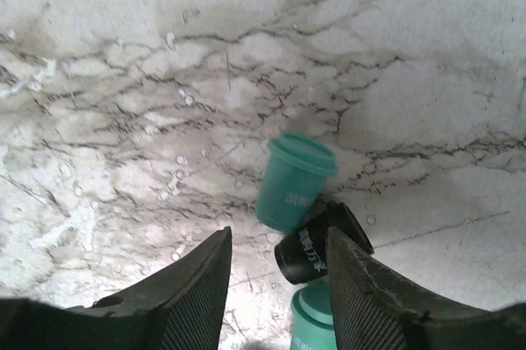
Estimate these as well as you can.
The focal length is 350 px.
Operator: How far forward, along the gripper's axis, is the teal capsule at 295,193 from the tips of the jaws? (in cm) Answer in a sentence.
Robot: Along where the gripper points, the separation between its tips and the teal capsule at 295,193 is 2.5 cm.
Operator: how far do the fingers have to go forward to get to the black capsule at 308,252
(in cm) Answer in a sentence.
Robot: The approach depth from the fingertips to the black capsule at 308,252 is about 0.6 cm.
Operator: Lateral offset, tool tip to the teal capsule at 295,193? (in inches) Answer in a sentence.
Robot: The sideways correction needed to align the end effector with the teal capsule at 295,193 is 0.4 in right.
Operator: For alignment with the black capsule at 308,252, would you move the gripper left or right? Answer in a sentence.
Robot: Horizontally, the black capsule at 308,252 is offset from the gripper to the right.
